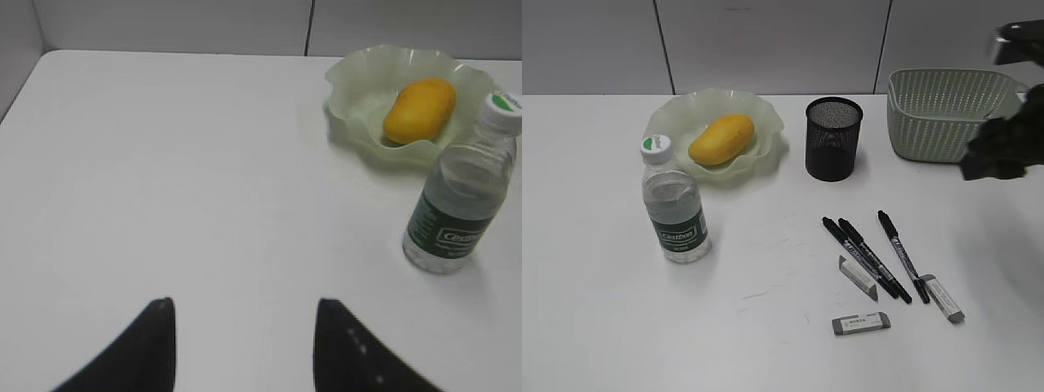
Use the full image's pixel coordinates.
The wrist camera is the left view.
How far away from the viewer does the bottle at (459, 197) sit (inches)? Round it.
14 in from the camera.
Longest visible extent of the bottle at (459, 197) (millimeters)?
My estimate is 170 mm.
